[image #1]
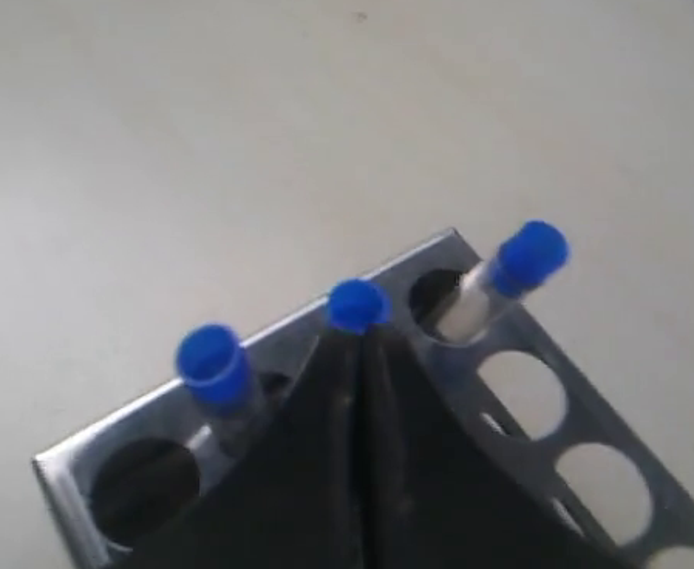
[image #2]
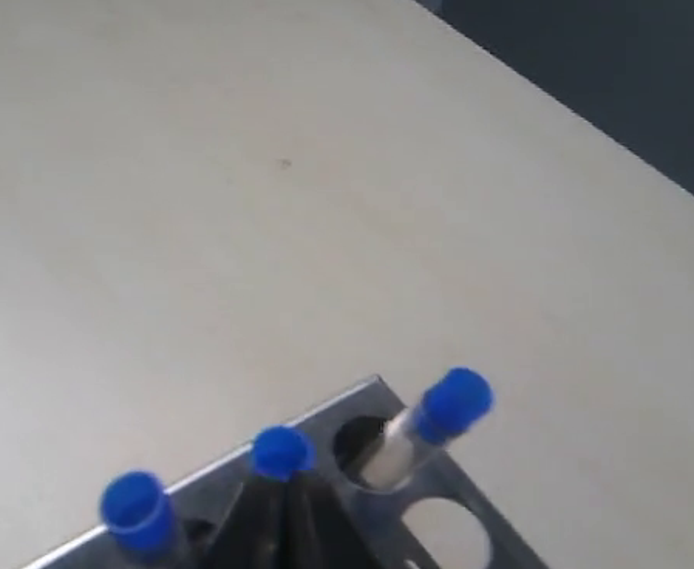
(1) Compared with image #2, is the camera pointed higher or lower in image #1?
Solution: lower
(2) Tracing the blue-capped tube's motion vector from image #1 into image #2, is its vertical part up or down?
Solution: down
